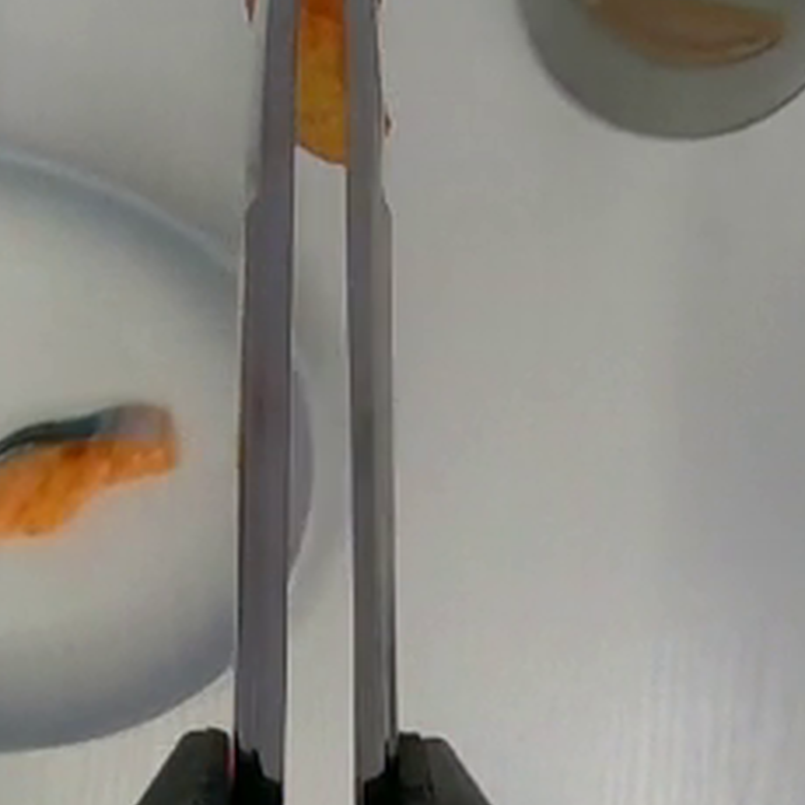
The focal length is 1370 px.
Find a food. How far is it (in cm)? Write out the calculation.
Location: (36, 477)
Edge pixels: (37, 425), (79, 509)
Size in pixels = sqrt((79 - 37)**2 + (509 - 425)**2) = 94 px
Real size ~ 3.1 cm
Distance from the camera = focal length * real size / size in pixels = 1370 * 3.1 / 94 = 45.2 cm
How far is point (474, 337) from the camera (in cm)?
43.6
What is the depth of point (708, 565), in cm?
43.1
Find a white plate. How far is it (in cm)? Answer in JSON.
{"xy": [29, 292], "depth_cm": 44.0}
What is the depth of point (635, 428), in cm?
43.2
